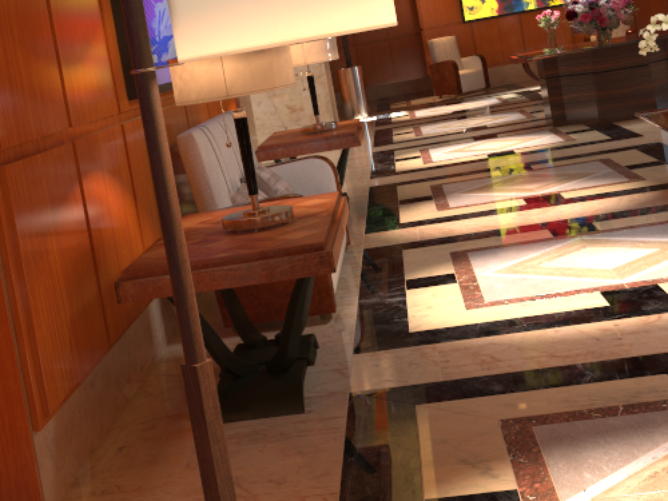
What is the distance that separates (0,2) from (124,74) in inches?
61.4

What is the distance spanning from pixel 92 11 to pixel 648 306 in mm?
2495

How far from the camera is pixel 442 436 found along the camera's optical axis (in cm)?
373

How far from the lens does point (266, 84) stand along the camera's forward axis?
4.12 metres

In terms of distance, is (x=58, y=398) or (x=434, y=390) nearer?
(x=58, y=398)

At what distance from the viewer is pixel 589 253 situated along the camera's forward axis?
5972mm

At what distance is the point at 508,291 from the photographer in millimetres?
5436

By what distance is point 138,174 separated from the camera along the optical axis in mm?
5114

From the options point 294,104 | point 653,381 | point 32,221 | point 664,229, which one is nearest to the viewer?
point 32,221

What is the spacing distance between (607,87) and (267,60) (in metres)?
7.95

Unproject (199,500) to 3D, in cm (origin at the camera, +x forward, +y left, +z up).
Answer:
(349, 39, -71)

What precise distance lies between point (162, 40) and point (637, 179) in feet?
11.7

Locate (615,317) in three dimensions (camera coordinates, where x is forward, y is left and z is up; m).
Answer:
(4.76, -1.07, -0.25)

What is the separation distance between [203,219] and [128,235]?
31cm

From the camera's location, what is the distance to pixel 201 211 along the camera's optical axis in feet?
17.7

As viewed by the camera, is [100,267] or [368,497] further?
[100,267]

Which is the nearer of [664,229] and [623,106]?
[664,229]

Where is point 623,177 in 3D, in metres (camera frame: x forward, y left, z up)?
(8.16, -1.92, 0.50)

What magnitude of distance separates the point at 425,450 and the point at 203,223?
150 centimetres

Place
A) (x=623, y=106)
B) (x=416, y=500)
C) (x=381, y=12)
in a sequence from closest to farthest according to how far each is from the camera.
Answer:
(x=381, y=12) < (x=416, y=500) < (x=623, y=106)

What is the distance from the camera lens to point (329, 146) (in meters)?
7.99

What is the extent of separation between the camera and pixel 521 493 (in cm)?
322

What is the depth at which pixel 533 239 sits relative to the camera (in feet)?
21.4
